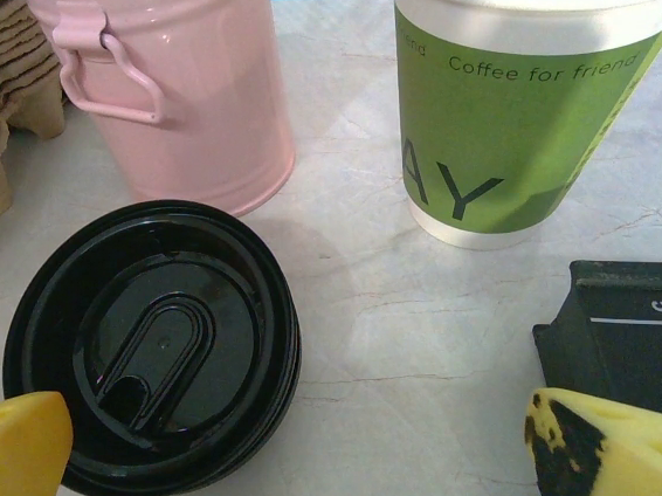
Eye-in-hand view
If the hand keeps moving straight where it points, how far until the fingertips are level with the black checkered board at 611,323?
Answer: 3.6 centimeters more.
how much to nudge the hand left or right for the black checkered board at 611,323
Answer: Just about 8.7 centimeters to the right.
